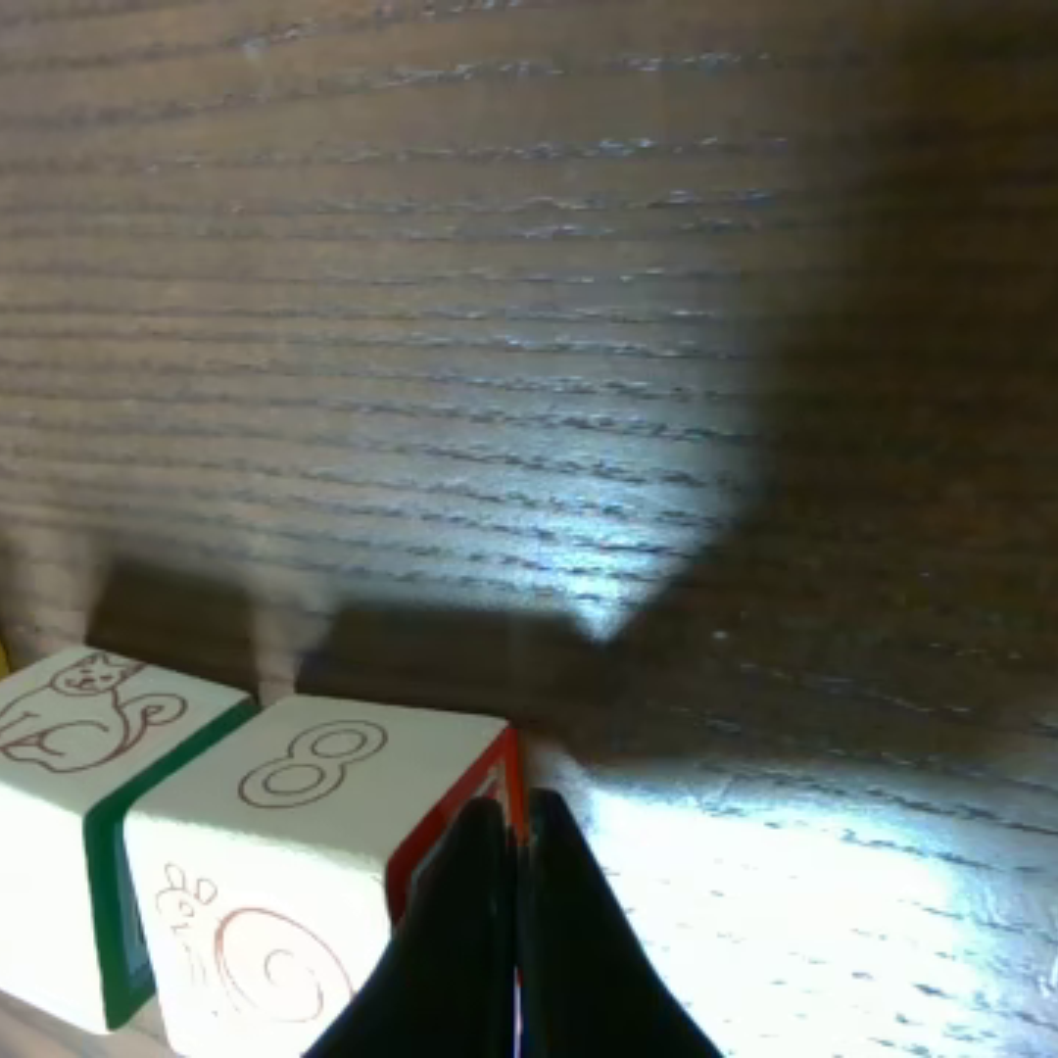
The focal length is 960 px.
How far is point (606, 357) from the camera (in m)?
0.092
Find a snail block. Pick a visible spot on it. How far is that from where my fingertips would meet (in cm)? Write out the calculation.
Where the fingertips would meet: pixel (494, 875), depth ≈ 9.5 cm
Snail block: pixel (280, 839), depth ≈ 9.0 cm
Forward = object depth − fingertip depth = 9.0 − 9.5 = -0.5 cm
Right of the fingertips ≈ -2.0 cm
Down from the fingertips ≈ -0.5 cm
Distance = √(forward² + right² + down²) = √((-0.5)² + (-2.0)² + (-0.5)²) = 2.1 cm
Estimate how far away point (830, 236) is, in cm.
8.2
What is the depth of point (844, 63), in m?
0.078
